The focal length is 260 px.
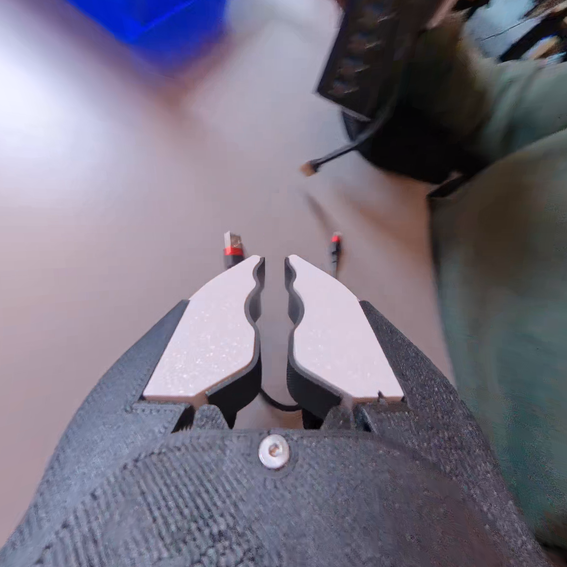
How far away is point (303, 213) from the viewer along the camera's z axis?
0.236 metres

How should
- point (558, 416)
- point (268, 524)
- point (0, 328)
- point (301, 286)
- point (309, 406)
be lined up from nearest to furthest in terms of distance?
point (268, 524), point (309, 406), point (301, 286), point (0, 328), point (558, 416)

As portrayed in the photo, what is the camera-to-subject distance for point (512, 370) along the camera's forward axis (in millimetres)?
224

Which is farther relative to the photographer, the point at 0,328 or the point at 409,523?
the point at 0,328

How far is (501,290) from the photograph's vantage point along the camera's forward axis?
0.244 m

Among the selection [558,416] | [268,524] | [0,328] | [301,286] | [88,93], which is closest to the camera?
[268,524]

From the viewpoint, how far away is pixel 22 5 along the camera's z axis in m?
0.174

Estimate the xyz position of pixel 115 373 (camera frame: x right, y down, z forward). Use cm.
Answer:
(-4.5, 2.4, 6.8)

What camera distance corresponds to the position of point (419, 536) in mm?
42

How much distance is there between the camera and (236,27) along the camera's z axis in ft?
0.883

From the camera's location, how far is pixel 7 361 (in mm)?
124

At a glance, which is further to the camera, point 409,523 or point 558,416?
point 558,416

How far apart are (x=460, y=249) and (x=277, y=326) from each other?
22.0 cm

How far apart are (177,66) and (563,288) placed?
378mm

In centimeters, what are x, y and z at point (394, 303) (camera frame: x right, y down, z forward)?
(10.7, 1.9, 25.4)

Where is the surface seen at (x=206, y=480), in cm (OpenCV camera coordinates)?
(-1.4, 3.5, 4.6)

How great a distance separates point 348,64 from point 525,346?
261mm

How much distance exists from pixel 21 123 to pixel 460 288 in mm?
379

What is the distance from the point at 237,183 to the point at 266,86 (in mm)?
135

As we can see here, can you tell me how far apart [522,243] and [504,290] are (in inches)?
1.84

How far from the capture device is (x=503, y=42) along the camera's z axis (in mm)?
2990

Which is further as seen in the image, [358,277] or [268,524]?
[358,277]

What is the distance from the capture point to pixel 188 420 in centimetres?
6.2
